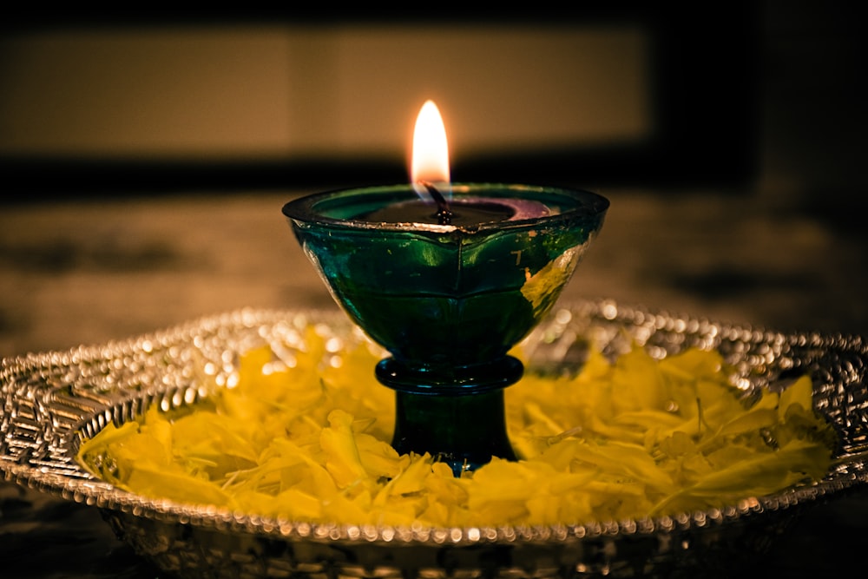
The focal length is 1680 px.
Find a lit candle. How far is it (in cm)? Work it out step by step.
Pixel: (447, 287)
Edges: (429, 102), (465, 467)
Apparent size = √((465 − 429)² + (467 − 102)²) = 367 px
Physical size ≈ 7.3 cm
Distance from the camera = focal length × physical size / apparent size = 1680 × 7.3 / 367 = 33.4 cm
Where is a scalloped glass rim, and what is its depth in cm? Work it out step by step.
Pixel: (378, 194)
Edges: (282, 209), (608, 204)
Apparent size = √((608 − 282)² + (209 − 204)²) = 326 px
Physical size ≈ 6.9 cm
Distance from the camera = focal length × physical size / apparent size = 1680 × 6.9 / 326 = 35.6 cm
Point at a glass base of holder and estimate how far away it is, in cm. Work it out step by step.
Pixel: (451, 411)
Edges: (377, 377), (505, 420)
Apparent size = √((505 − 377)² + (420 − 377)²) = 135 px
Physical size ≈ 2.8 cm
Distance from the camera = focal length × physical size / apparent size = 1680 × 2.8 / 135 = 34.8 cm
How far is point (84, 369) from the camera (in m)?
0.395
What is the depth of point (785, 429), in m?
0.345
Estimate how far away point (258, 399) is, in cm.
37.5
